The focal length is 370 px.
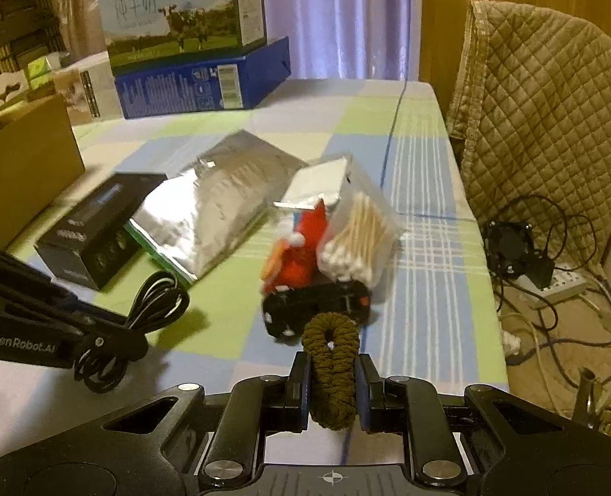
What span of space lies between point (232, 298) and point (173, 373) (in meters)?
0.07

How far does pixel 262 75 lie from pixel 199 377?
1.760 ft

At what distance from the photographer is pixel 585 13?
1.475 ft

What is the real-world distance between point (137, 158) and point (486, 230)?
65.7 centimetres

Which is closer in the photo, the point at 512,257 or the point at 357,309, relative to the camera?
the point at 357,309

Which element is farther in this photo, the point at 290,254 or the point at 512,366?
the point at 512,366

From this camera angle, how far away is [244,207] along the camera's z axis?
1.050 ft

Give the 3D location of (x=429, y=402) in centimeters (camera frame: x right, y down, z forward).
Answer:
(2.9, 3.6, 7.8)

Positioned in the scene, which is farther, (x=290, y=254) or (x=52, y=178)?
(x=52, y=178)

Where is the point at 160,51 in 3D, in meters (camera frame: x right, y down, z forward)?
(-0.253, -0.338, 0.540)

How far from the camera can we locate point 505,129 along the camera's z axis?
1.920ft

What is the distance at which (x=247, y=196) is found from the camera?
0.33 metres

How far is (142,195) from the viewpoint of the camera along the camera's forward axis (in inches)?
12.57

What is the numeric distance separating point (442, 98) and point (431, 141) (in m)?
0.30

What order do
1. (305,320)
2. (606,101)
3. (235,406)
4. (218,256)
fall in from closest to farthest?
1. (235,406)
2. (305,320)
3. (218,256)
4. (606,101)

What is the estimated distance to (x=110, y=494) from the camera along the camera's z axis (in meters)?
0.04

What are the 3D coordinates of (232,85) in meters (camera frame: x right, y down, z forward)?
(-0.121, -0.263, 0.555)

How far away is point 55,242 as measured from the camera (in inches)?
10.71

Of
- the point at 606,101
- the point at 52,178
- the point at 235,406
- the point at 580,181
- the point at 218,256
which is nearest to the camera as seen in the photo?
the point at 235,406

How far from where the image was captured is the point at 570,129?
0.55 metres

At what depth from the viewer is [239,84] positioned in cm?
55.1

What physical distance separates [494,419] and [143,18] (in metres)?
0.69

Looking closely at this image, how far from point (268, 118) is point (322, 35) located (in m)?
1.08
